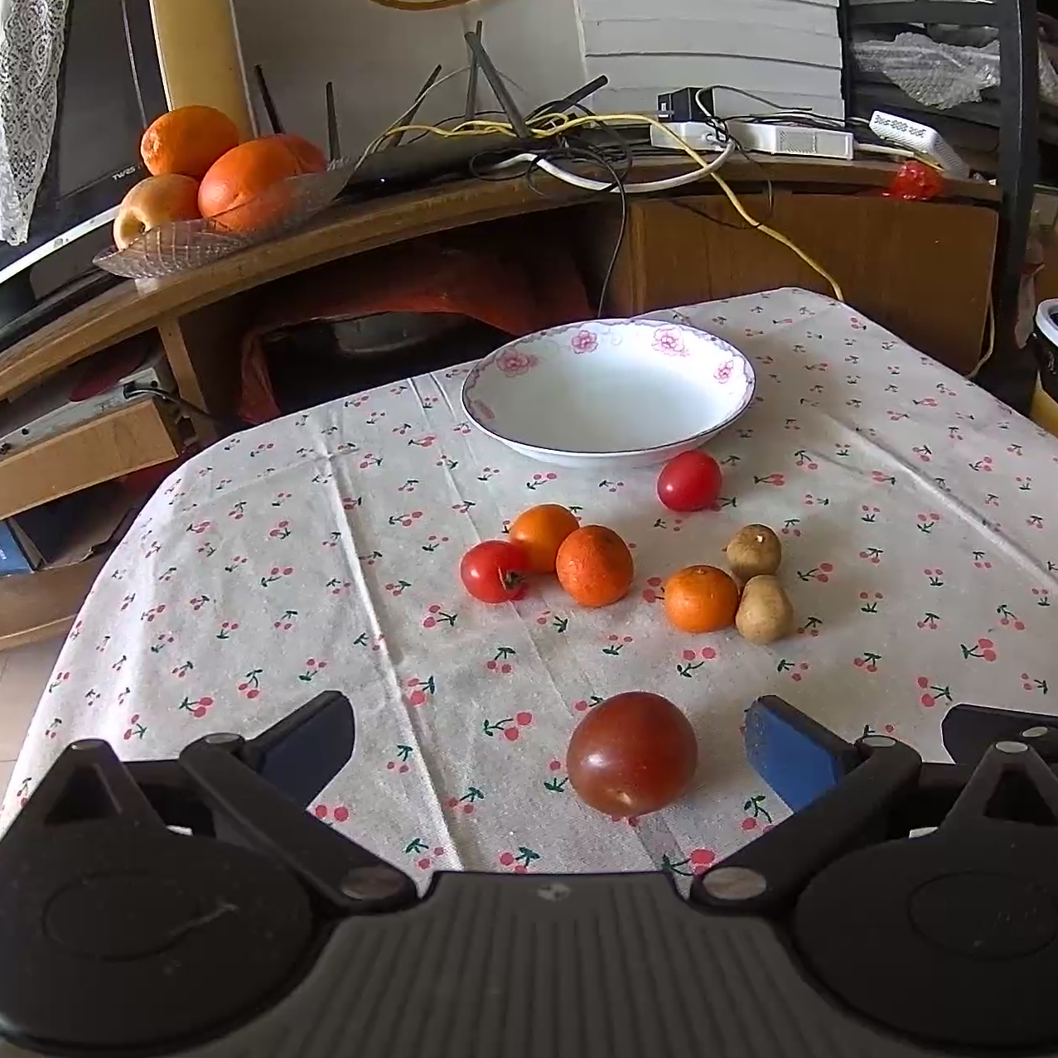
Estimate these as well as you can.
Which side of the frame, left or right, is free of the small red tomato at x=688, y=480?
Answer:
left
With the camera turning leftward, would whatever is at the centre of the current view leave the shot earlier or later than the small red tomato at x=688, y=480?
Answer:
later
To make 'the large dark red tomato at x=630, y=754 is ___ the camera than the small red tomato at x=688, y=480' false, which would you put in the blank, farther from or closer to?
Answer:
farther from
